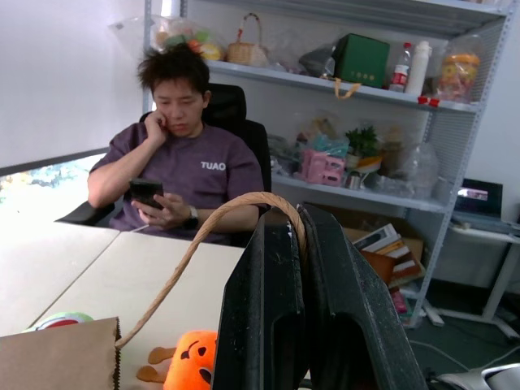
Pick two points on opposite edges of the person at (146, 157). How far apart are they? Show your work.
Real span: about 42.3 cm
Endpoints: (88, 188), (208, 125)
Apparent span = sqrt((208 - 88)^2 + (188 - 125)^2) = 136 px
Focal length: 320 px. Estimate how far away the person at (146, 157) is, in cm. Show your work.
Distance from the camera = focal length * real span / apparent span = 320 * 42.3 / 136 = 99.5 cm
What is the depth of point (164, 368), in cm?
31.7
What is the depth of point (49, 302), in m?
0.41
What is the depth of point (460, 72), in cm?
140.6
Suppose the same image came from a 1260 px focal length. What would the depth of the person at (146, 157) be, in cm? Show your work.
Distance from the camera = focal length * real span / apparent span = 1260 * 42.3 / 136 = 391.9 cm
